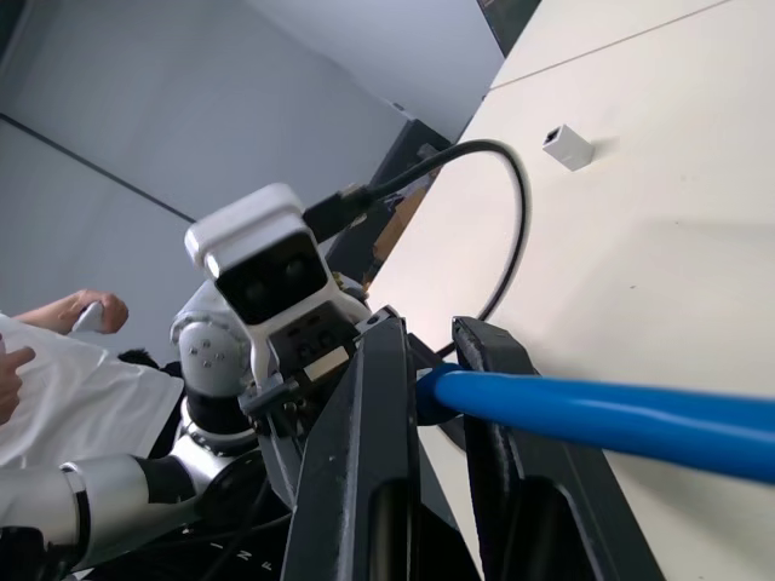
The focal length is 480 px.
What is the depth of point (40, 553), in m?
0.256
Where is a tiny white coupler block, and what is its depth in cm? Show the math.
Location: (563, 144)
Opposite edges: (548, 132), (588, 162)
Apparent span = √((588 - 548)² + (162 - 132)²) = 50 px
Actual span ≈ 4.0 cm
Depth = focal length × actual span / apparent span = 480 × 4.0 / 50 = 38.4 cm
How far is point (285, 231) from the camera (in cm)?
17.1
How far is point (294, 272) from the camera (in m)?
0.187
